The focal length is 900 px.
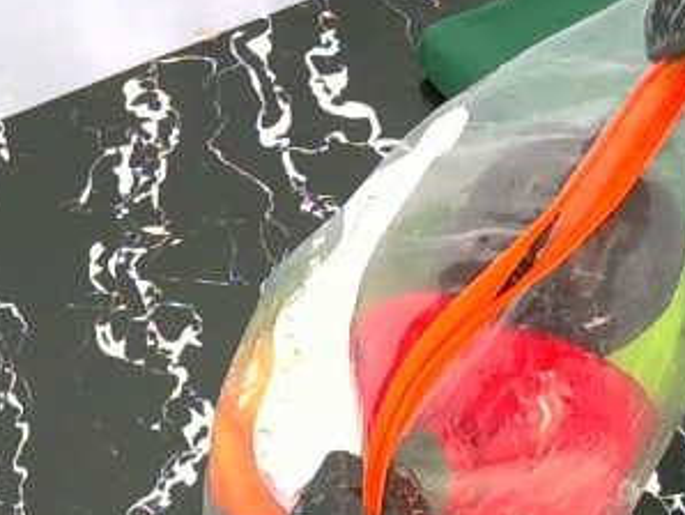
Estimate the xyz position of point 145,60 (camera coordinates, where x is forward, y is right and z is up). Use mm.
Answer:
(578, -121, 120)

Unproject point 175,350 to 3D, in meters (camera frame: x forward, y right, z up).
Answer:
(0.442, -0.081, -0.046)

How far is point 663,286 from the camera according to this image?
22.0cm

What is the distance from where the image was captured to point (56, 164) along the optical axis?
538 millimetres

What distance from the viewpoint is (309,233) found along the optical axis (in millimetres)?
469

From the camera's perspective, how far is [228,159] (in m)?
0.513

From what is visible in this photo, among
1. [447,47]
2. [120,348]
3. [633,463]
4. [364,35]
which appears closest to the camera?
[633,463]

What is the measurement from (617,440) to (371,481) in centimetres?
9.6

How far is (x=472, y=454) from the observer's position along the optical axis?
0.173m

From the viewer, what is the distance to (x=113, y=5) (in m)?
0.546

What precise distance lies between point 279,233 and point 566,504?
306mm

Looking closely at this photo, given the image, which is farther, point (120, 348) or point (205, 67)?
point (205, 67)

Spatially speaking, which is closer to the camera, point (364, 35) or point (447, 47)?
point (447, 47)

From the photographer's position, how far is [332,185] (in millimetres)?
485

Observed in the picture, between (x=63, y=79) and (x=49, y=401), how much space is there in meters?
0.221

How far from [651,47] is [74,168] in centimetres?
39.4

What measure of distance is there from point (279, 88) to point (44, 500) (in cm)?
26.7

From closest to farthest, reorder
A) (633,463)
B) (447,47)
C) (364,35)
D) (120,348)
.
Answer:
1. (633,463)
2. (120,348)
3. (447,47)
4. (364,35)

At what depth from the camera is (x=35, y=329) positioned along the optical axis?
46.7cm

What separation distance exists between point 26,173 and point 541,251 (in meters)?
0.423

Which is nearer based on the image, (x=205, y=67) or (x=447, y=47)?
(x=447, y=47)

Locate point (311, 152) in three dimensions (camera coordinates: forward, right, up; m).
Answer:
(0.504, -0.017, 0.056)

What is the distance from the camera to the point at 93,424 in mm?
425
